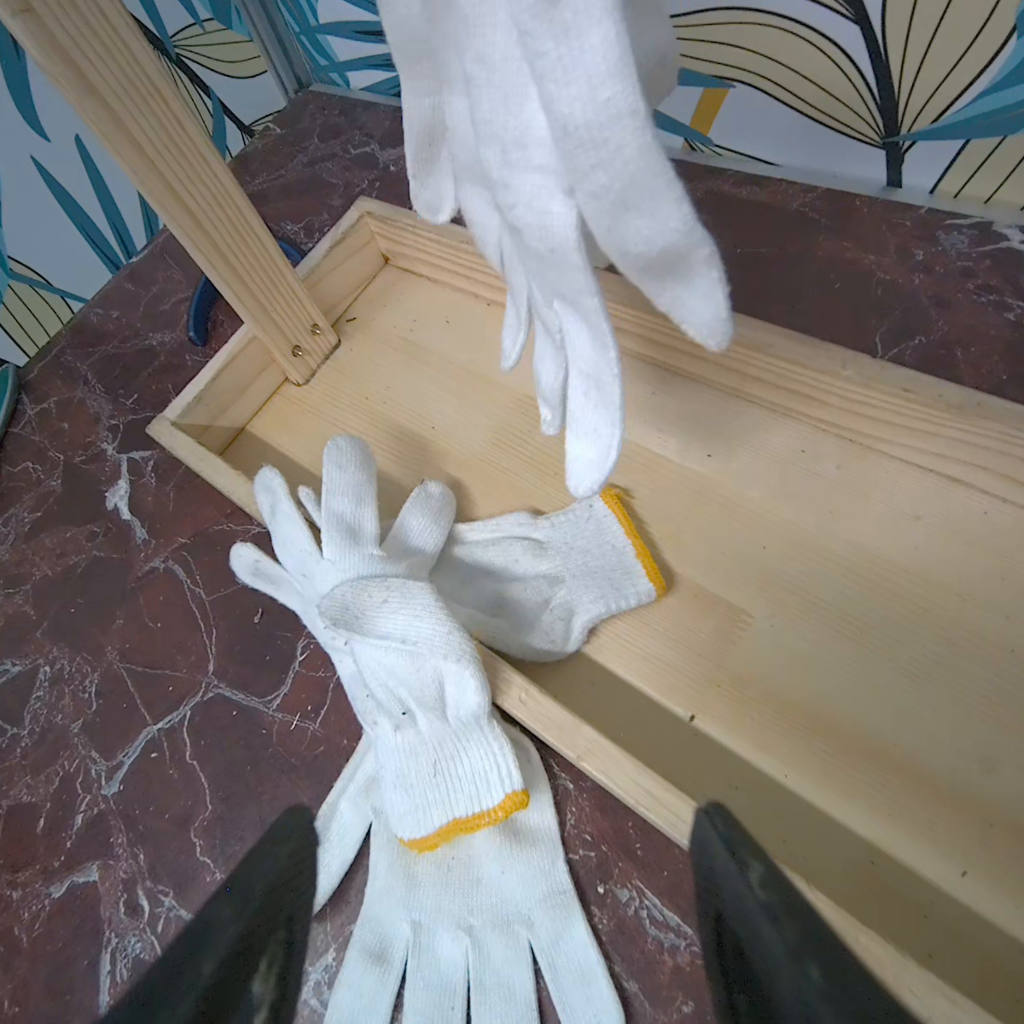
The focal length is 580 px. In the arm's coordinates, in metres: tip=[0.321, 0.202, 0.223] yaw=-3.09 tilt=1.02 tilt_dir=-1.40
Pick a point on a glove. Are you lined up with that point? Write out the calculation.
Glove: pixel (356, 588)
Spot straight below the gripper: (587, 861)
Error right in the picture ~ -0.103 m
Error up in the picture ~ 0.108 m
Picture right, in the arm's axes = (cos(yaw), sin(yaw)) = (cos(-3.09), sin(-3.09)) = (-0.999, -0.052)
Picture up, in the arm's axes = (-sin(yaw), cos(yaw)) = (0.052, -0.999)
Move = error right * picture right + error up * picture up = -0.103 * (-0.999, -0.052) + 0.108 * (0.052, -0.999) = (0.109, -0.103) m
New position = tip + move = (0.321, 0.202) + (0.109, -0.103) = (0.430, 0.099) m
Length of the move = sqrt(0.109**2 + (-0.103)**2) = 0.150 m
Lined up (within 0.02 m)? 0.150 >= 0.02, so no
